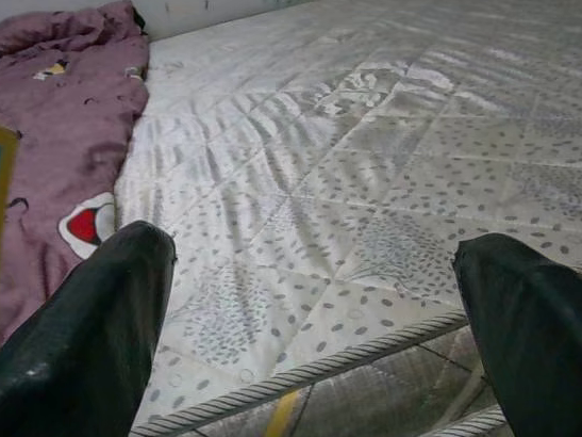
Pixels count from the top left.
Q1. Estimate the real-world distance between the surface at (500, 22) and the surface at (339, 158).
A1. 0.562 metres

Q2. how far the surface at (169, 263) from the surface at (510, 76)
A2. 0.639 metres

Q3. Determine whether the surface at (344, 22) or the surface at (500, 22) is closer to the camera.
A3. the surface at (500, 22)

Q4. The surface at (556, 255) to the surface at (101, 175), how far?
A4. 0.483 metres

